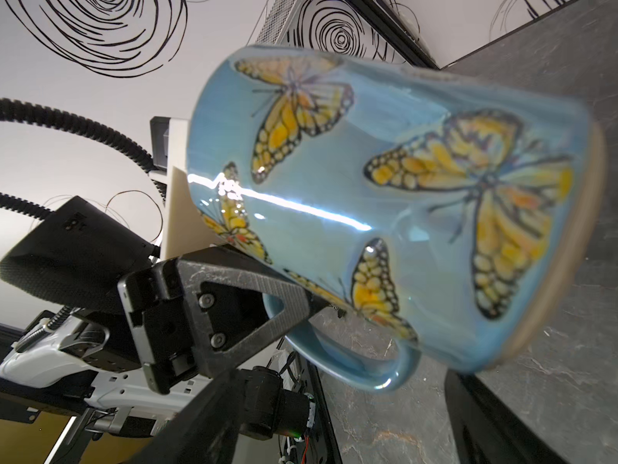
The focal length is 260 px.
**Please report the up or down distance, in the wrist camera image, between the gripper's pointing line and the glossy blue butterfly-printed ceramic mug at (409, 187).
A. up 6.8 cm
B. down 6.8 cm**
A

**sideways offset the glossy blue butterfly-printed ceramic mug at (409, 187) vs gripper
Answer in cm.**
Right 1.5 cm.

